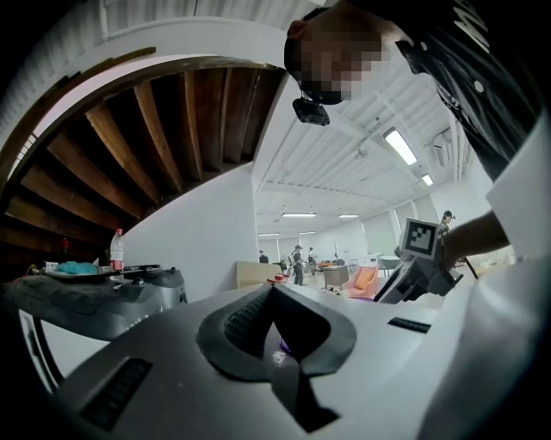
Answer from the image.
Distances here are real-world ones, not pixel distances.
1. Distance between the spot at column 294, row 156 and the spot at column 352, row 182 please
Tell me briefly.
Looks like 1.84 m.
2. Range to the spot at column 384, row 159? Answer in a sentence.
It's roughly 1.93 m from the lens.
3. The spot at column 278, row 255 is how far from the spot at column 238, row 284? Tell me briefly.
Just about 4.51 m.
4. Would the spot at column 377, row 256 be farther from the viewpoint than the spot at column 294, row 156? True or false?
true
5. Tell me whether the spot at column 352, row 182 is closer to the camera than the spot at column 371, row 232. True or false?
true
